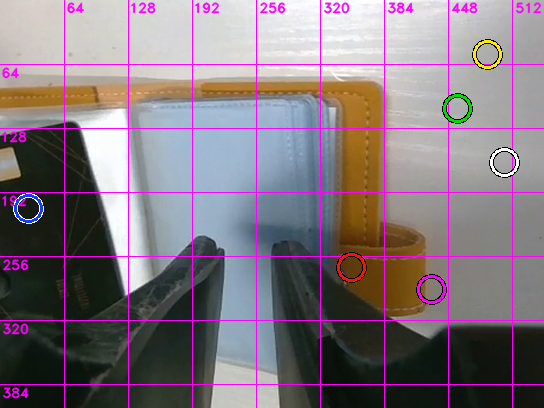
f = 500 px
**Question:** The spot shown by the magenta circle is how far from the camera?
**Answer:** Roughly 6.1 inches.

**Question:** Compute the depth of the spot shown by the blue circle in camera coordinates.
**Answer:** Roughly 6.9 inches.

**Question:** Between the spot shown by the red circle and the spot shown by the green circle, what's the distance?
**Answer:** Roughly 2.2 inches.

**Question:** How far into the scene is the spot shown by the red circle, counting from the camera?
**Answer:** Roughly 6.2 inches.

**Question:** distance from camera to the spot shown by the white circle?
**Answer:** Roughly 5.4 inches.

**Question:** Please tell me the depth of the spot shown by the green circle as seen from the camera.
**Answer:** Roughly 5.4 inches.

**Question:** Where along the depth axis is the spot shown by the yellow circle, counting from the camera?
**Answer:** Roughly 5.1 inches.

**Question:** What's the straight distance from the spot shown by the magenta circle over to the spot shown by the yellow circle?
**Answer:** Roughly 2.8 inches.

